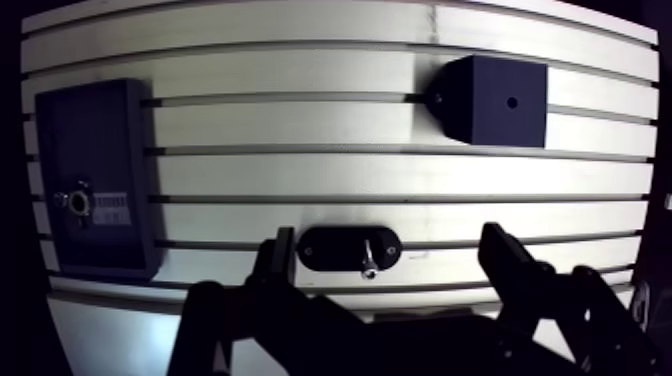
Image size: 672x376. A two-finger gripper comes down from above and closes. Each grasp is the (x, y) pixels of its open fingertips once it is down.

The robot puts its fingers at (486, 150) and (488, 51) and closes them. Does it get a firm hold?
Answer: Yes

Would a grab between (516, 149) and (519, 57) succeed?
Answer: Yes

